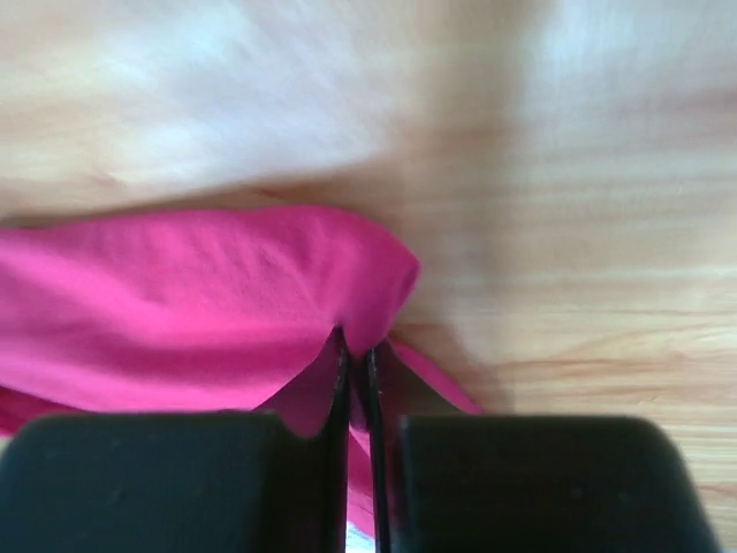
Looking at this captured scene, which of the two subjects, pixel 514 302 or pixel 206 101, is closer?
pixel 206 101

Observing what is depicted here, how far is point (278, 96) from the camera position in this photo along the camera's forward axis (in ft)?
0.395

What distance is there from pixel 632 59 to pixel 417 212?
0.214ft

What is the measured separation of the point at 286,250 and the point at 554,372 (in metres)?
0.115

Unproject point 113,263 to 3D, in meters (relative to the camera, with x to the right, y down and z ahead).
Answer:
(-0.089, -0.004, 0.157)

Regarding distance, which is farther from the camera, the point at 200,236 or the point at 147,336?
the point at 147,336

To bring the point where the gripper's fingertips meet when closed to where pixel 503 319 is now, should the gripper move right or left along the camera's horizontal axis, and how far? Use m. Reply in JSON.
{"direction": "right", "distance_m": 0.052}

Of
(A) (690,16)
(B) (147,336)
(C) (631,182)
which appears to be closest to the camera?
(A) (690,16)

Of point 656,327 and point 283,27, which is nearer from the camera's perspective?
point 283,27

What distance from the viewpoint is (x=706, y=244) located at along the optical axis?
126mm

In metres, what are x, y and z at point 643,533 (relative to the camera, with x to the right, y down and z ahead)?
(0.018, 0.017, 0.028)

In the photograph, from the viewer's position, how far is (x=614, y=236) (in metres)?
0.130

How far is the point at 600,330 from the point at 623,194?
5.5 centimetres

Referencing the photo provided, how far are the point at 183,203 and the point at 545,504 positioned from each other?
14.8 centimetres

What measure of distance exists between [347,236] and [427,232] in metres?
0.026

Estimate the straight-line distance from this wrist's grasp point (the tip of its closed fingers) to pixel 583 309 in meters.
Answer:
0.076

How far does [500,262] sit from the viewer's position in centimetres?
14.4

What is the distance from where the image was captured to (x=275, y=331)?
160 mm

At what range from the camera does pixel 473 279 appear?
0.151 m

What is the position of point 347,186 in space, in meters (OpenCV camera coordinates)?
(-0.005, -0.027, 0.135)

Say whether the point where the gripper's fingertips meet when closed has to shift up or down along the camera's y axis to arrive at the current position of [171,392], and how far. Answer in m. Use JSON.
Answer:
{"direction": "down", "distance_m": 0.026}

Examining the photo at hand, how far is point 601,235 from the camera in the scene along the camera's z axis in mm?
131

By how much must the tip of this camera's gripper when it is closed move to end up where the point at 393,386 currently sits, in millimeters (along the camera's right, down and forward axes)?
(7, 3, -57)

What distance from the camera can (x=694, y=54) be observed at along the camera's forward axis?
0.318 feet

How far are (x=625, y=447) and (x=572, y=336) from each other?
0.462 feet

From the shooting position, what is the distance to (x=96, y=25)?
0.116 metres

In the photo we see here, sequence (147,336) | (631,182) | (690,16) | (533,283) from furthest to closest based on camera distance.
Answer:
(147,336) > (533,283) > (631,182) > (690,16)
